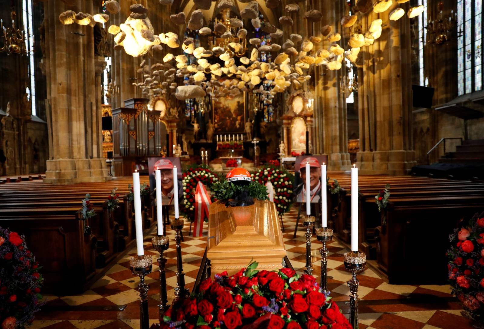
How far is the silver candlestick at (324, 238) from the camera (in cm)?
188.6
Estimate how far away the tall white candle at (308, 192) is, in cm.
234.0
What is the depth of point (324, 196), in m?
1.94
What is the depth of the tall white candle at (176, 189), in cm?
233.9
